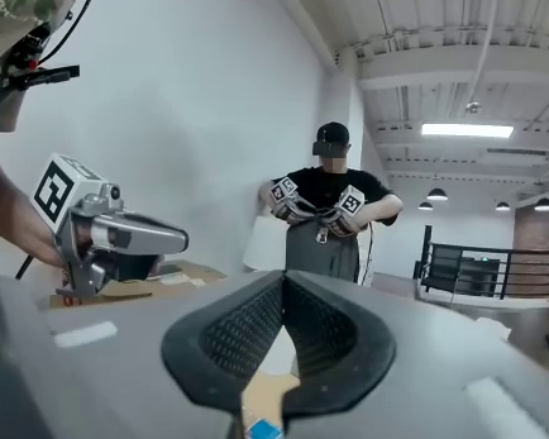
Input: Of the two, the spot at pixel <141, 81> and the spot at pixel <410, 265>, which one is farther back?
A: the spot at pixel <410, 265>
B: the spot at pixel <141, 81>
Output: A
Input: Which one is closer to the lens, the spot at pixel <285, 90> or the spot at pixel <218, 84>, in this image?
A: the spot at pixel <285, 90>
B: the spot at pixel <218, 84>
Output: B
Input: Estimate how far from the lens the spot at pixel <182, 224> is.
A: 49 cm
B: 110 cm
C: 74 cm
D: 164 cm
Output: C
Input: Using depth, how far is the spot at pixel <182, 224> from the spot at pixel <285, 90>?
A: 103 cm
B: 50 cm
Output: A
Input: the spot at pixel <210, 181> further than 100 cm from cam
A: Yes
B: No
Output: B
